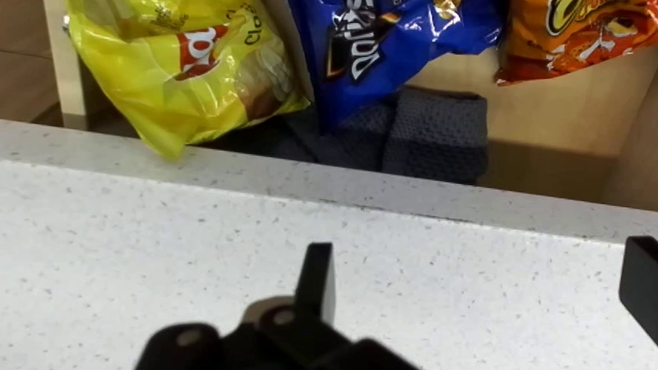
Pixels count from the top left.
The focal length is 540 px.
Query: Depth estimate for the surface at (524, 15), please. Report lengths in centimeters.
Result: The depth is 29.2 centimeters.
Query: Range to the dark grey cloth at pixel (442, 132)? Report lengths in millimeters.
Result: Around 347 millimeters.
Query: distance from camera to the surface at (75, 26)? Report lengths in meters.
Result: About 0.246 meters.
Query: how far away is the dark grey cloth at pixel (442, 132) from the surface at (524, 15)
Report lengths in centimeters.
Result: Approximately 8.7 centimeters.
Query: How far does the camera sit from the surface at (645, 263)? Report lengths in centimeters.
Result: Roughly 14.0 centimeters from the viewpoint.
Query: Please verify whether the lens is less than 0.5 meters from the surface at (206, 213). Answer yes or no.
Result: yes
